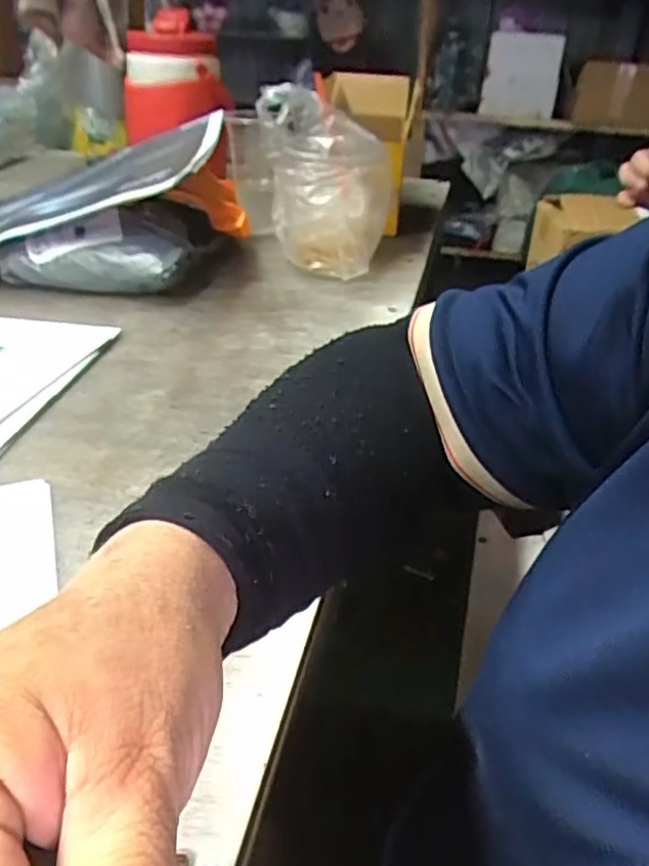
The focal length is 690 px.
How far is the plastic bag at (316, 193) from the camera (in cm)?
76.9
